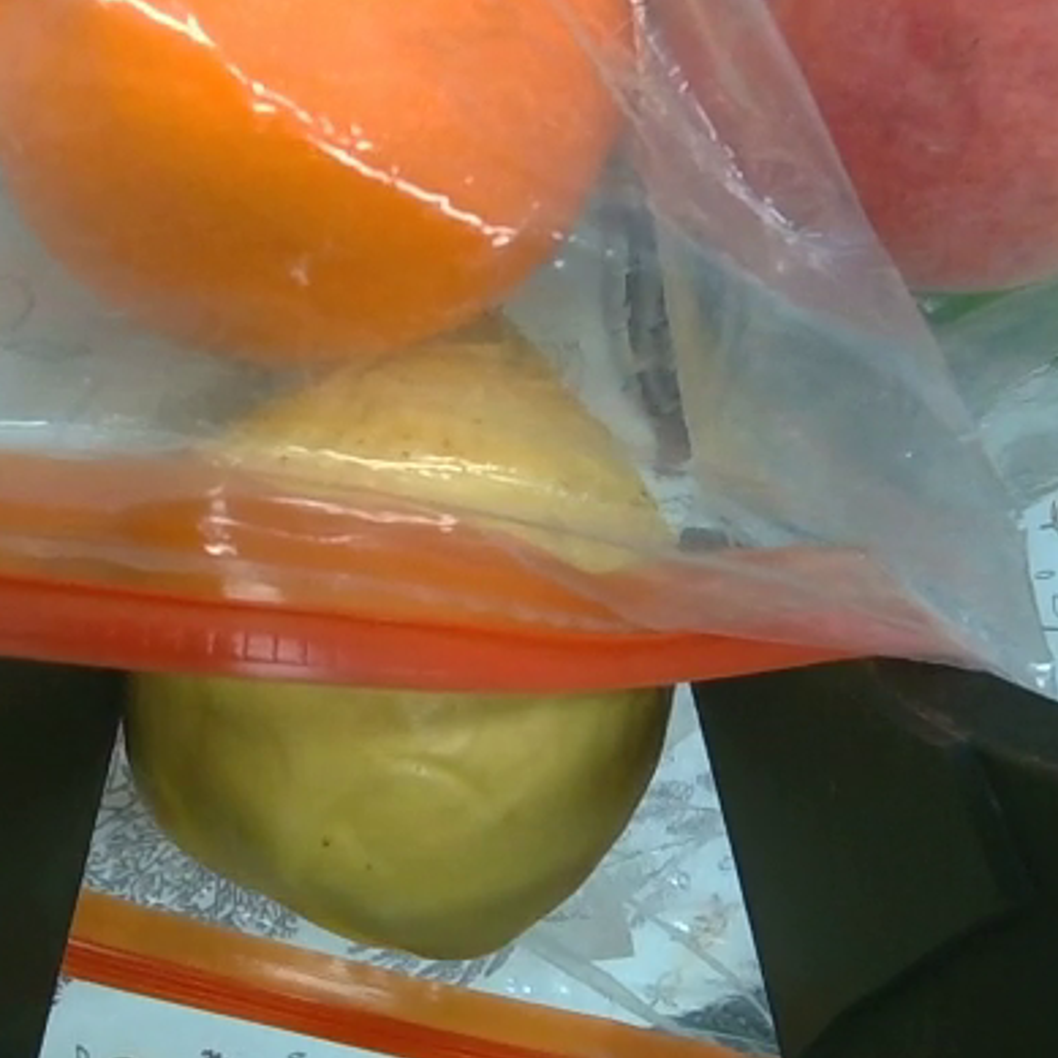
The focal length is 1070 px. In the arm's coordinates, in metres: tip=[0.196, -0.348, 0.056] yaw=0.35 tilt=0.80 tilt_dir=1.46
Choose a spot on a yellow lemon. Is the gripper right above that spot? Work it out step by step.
Yellow lemon: at (398, 811)
Where the gripper would land: (406, 555)
Offset right in the image: about -0.019 m
Offset up in the image: about -0.012 m
Image right, in the arm's axes = (cos(yaw), sin(yaw)) = (cos(0.35), sin(0.35)) = (0.939, 0.343)
Image up, in the arm's axes = (-sin(yaw), cos(yaw)) = (-0.343, 0.939)
Move = offset right * image right + offset up * image up = -0.019 * (0.939, 0.343) + (-0.012) * (-0.343, 0.939) = (-0.014, -0.018) m
New position = tip + move = (0.196, -0.348) + (-0.014, -0.018) = (0.182, -0.366) m
Length of the move = sqrt((-0.014)^2 + (-0.018)^2) = 0.023 m
Lined up (within 0.02 m)? 0.023 >= 0.02, so no
